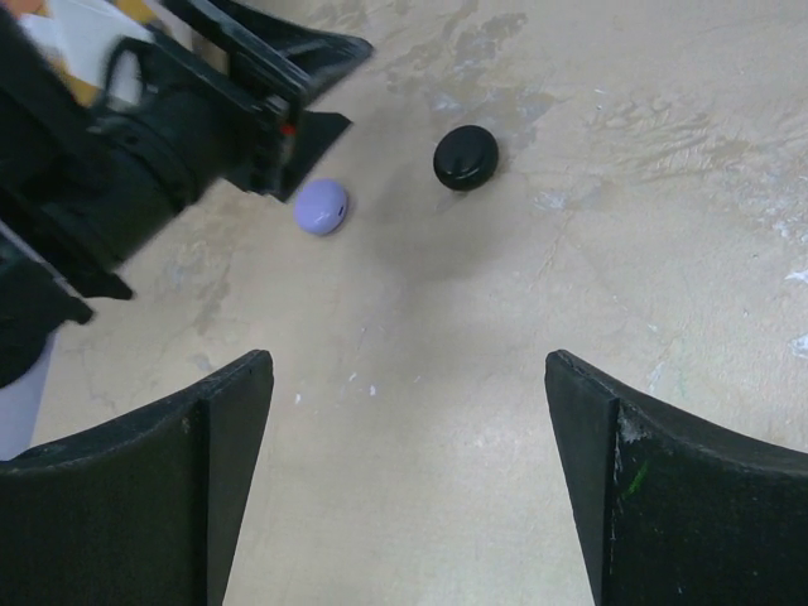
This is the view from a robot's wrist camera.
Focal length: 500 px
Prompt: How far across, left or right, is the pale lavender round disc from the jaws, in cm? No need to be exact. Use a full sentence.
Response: The arm's lateral step to align the jaws with the pale lavender round disc is 7 cm left.

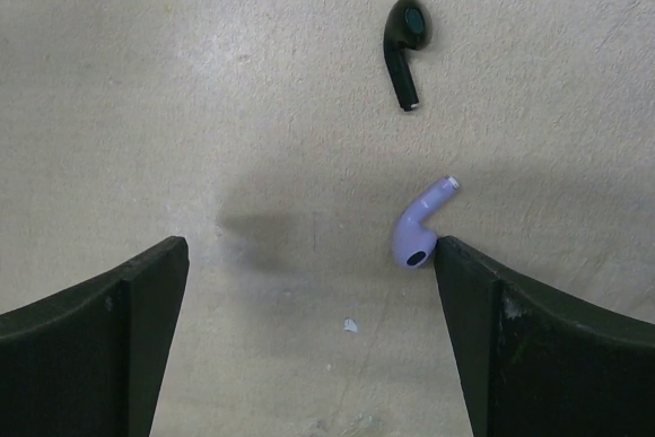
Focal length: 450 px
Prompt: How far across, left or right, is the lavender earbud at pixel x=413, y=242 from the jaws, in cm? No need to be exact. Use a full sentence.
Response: The arm's lateral step to align the jaws with the lavender earbud at pixel x=413, y=242 is 4 cm right.

